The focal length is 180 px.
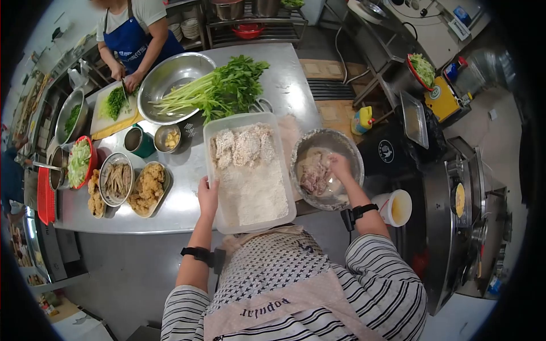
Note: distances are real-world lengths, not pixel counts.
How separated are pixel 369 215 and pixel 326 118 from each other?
1.34 metres

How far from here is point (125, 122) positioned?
0.61 m

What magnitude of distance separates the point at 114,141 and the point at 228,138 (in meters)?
0.60

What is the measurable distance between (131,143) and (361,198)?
0.81m

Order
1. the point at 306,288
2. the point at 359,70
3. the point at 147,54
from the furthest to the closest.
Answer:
the point at 359,70
the point at 147,54
the point at 306,288

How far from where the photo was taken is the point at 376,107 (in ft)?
5.41

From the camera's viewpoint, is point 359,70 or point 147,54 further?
point 359,70

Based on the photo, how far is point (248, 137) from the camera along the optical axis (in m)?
0.54

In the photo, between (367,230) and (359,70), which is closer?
(367,230)

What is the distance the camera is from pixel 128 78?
0.59 metres

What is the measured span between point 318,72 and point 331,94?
0.31 m

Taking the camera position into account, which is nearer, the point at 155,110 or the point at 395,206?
the point at 155,110

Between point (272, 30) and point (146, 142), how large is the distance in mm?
1876

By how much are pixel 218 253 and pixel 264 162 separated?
0.32 m

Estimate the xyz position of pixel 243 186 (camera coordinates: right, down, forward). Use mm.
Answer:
(-77, 78, 607)

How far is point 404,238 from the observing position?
124.4 centimetres

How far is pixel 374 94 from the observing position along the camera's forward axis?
1566 mm

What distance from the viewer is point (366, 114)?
4.331 feet

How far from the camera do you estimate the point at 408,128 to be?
913mm

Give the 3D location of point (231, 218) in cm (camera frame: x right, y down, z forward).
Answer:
(-11.7, 18.5, 56.9)

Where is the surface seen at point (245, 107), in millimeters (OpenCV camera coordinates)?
(-79, -217, 650)

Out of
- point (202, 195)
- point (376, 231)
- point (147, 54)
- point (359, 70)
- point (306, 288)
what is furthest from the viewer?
point (359, 70)

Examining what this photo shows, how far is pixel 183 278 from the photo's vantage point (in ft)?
1.00
